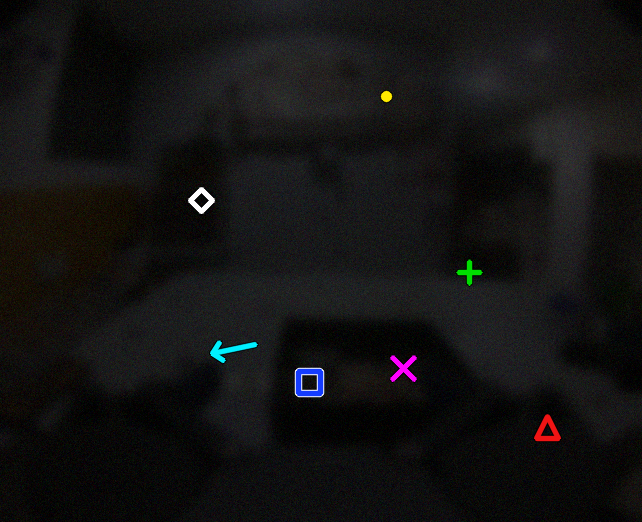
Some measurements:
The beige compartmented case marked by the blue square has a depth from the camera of 334 millimetres.
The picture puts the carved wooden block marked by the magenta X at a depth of 359 millimetres.
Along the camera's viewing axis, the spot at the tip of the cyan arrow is 416 millimetres out.
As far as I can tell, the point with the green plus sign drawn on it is 1389 millimetres from the camera.
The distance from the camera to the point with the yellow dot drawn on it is 1210 millimetres.
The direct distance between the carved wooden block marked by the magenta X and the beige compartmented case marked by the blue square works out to 120 millimetres.
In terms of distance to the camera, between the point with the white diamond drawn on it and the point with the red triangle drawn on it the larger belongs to the point with the white diamond drawn on it.
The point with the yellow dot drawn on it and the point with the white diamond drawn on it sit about 1010 millimetres from each other.
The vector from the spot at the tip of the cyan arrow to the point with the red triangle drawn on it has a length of 426 millimetres.
